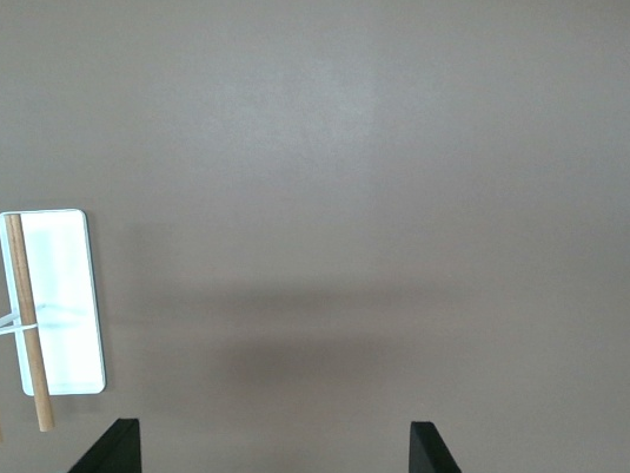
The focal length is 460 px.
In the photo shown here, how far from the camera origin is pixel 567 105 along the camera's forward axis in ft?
1.800

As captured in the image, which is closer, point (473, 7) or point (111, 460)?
point (111, 460)

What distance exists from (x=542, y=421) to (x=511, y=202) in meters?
0.294

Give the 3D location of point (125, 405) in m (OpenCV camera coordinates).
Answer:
(-0.250, 0.222, 0.584)

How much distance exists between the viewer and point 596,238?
56.7 centimetres

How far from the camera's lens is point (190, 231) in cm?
55.9

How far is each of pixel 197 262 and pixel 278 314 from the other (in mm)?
120

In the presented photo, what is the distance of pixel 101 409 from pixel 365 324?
36.5cm

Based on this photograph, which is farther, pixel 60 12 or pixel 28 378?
pixel 28 378

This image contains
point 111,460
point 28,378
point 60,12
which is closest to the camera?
point 111,460

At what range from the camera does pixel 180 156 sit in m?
0.549

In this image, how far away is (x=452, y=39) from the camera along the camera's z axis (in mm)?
538

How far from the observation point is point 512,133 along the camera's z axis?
0.552 m

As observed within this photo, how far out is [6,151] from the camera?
54.5 centimetres

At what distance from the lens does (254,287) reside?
22.37 inches

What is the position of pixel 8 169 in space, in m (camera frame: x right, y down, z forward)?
(-0.373, -0.082, 0.548)

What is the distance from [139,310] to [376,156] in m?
0.352
